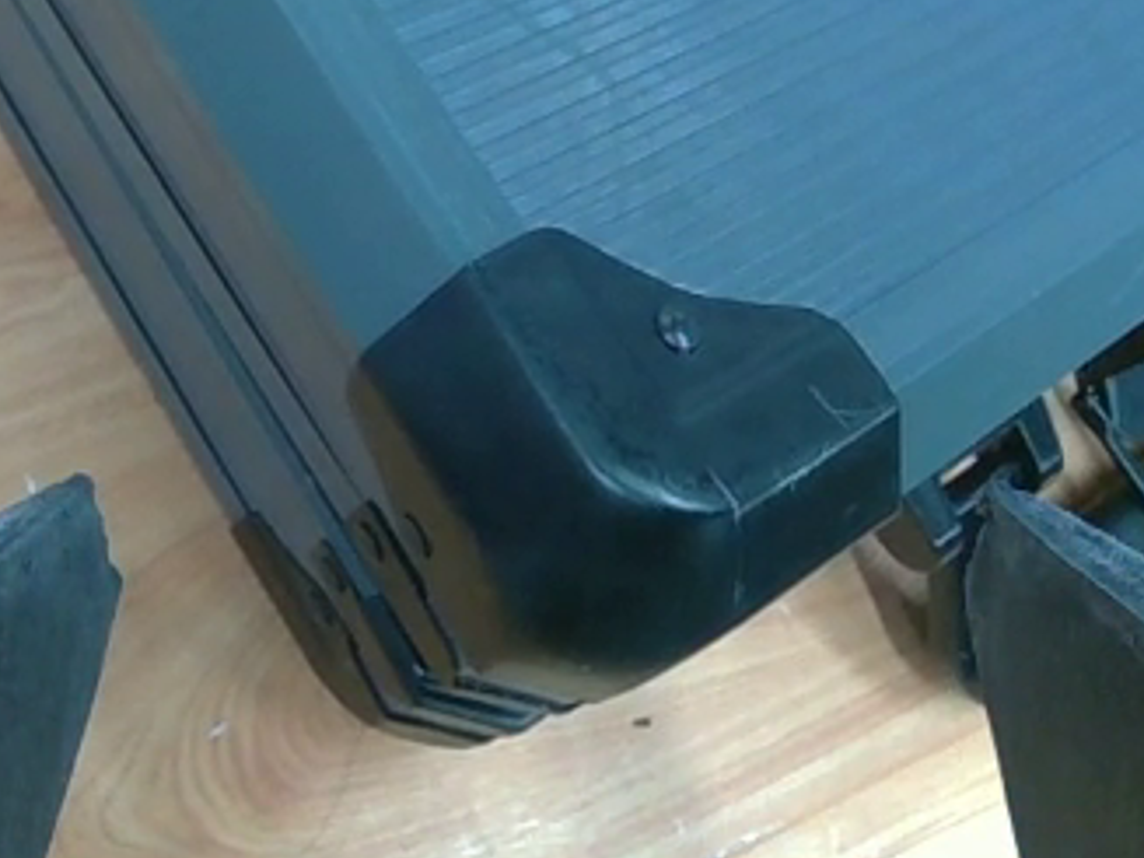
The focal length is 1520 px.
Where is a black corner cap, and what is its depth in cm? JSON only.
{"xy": [631, 432], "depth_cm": 16.4}
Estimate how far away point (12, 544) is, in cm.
12.2
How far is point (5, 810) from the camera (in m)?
0.120
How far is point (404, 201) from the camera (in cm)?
16.8
